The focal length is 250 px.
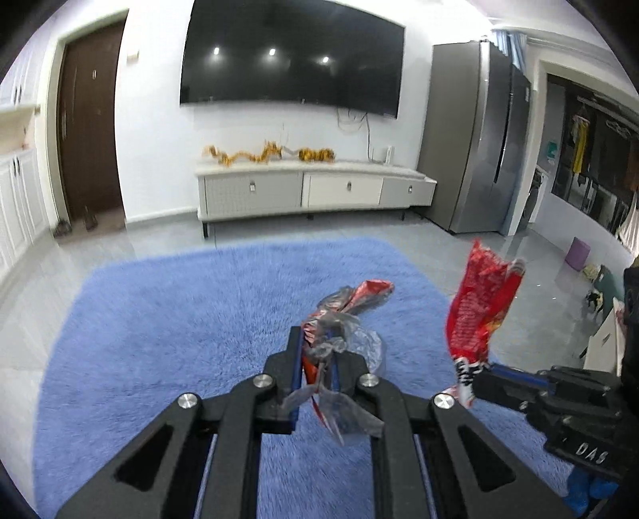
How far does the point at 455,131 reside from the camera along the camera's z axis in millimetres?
1507

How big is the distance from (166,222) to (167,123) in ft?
2.231

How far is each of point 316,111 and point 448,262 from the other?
135.1cm

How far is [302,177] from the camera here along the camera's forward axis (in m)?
1.417

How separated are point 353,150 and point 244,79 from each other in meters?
0.971

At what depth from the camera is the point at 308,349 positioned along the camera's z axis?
4.22 inches

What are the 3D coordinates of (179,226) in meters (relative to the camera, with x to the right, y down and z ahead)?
(-0.945, -0.296, 1.492)

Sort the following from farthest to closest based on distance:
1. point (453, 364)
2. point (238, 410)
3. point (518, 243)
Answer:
point (518, 243) → point (453, 364) → point (238, 410)

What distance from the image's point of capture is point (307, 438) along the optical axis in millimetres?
171

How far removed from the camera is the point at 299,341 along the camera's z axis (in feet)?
0.363

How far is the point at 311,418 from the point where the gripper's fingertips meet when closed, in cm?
11.3

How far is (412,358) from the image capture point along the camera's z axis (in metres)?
0.249

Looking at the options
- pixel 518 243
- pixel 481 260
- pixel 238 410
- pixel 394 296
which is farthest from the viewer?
pixel 518 243

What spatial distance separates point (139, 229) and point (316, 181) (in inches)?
50.61

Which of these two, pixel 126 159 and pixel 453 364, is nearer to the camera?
pixel 453 364

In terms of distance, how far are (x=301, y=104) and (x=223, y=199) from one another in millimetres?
835

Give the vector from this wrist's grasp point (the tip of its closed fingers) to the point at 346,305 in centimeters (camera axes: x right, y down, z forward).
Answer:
(1.8, -1.3, 1.1)

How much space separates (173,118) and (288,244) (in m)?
1.407

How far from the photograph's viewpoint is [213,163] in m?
1.319

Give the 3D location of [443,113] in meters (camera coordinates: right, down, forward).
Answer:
(1.065, -1.307, 1.544)

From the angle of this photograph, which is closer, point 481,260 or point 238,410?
point 238,410

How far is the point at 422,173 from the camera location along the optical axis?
6.430ft

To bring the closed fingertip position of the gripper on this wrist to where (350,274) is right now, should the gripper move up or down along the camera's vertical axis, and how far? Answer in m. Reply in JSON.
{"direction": "up", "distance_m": 0.027}

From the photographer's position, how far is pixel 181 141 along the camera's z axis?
122.9 centimetres

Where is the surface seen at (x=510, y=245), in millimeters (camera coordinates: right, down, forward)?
(1953, -233, 1882)

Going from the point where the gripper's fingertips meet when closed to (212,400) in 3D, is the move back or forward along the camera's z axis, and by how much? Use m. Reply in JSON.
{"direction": "back", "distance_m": 0.058}
